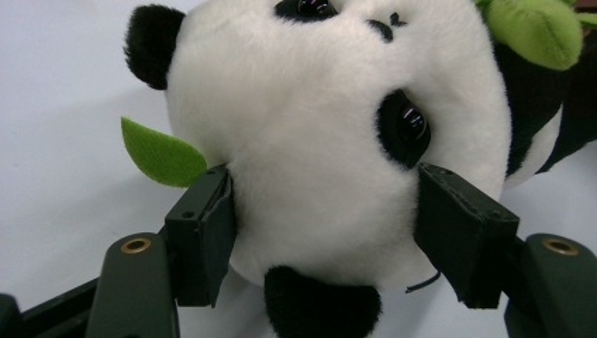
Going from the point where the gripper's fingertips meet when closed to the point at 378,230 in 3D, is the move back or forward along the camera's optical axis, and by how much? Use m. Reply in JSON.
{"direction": "back", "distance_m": 0.025}

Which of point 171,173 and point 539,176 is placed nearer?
point 171,173

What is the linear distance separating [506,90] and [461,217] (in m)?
0.07

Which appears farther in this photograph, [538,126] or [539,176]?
[539,176]

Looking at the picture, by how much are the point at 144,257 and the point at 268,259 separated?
0.136 feet

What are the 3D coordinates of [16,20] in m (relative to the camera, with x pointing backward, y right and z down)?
(-0.199, -0.185, -0.098)

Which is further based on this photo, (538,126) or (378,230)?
(538,126)

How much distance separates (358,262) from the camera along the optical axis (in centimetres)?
9.1

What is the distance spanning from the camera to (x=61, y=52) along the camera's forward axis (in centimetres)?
19.2

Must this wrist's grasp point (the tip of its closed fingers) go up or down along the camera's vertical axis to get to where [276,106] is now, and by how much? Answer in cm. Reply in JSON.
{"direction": "up", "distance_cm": 2.8}

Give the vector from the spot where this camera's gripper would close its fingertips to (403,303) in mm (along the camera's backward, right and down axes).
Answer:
(-38, 43, 60)

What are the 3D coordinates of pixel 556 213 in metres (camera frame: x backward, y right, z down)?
(-0.232, 0.197, 0.034)

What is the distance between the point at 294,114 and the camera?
99 millimetres

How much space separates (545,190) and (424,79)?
0.22 metres

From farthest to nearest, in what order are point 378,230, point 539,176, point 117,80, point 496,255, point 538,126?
point 539,176 → point 117,80 → point 538,126 → point 378,230 → point 496,255

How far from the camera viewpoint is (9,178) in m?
0.14

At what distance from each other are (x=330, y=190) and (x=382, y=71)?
0.138 feet

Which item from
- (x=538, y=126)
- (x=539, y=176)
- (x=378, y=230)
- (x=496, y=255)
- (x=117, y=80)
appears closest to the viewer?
(x=496, y=255)

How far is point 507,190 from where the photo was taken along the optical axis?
9.12 inches

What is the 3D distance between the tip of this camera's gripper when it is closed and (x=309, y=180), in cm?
1.5

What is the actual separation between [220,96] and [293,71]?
0.03 m

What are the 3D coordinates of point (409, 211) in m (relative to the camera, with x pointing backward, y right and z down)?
(-0.090, 0.032, 0.013)

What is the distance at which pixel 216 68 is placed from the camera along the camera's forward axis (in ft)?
0.35

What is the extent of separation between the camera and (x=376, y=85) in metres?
0.10

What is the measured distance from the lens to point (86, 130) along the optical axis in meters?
0.16

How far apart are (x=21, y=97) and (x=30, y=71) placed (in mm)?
24

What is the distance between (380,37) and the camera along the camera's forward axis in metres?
0.10
